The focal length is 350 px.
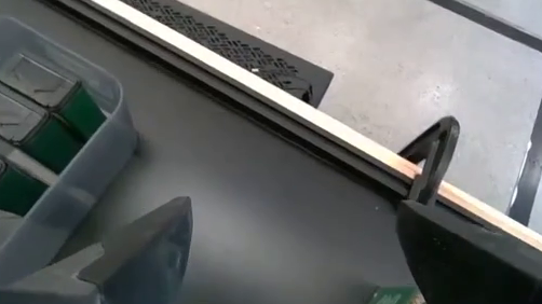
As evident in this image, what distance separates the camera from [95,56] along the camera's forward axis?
1.167 ft

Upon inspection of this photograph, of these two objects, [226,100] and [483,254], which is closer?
[483,254]

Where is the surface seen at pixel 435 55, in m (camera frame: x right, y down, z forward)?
(0.689, -0.404, 1.477)

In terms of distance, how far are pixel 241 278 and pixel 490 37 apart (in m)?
1.716

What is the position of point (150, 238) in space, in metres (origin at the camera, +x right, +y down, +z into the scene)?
(-0.027, 0.020, 0.077)

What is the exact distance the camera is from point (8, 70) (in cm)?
24.3

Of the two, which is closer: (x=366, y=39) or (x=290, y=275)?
(x=290, y=275)

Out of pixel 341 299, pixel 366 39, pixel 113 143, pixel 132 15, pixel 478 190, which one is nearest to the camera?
pixel 113 143

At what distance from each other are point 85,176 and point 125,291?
21.8cm

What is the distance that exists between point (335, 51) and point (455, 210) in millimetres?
1205

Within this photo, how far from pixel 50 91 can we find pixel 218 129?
147mm

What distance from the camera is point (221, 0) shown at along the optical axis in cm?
147.1

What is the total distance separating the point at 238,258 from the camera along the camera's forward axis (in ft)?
0.988

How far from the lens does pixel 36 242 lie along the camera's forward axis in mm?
239

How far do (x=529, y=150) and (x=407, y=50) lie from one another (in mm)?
607

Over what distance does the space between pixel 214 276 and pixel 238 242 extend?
3.5cm

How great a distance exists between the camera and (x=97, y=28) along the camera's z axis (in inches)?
14.44

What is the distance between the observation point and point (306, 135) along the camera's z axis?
0.338 metres

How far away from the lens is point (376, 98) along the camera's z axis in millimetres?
1362

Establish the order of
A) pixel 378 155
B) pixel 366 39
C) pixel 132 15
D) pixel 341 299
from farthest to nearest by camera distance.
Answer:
pixel 366 39, pixel 132 15, pixel 378 155, pixel 341 299

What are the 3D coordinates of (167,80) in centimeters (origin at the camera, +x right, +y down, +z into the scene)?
(-10.6, -7.3, 35.7)

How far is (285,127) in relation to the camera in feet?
1.117

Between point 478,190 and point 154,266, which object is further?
point 478,190
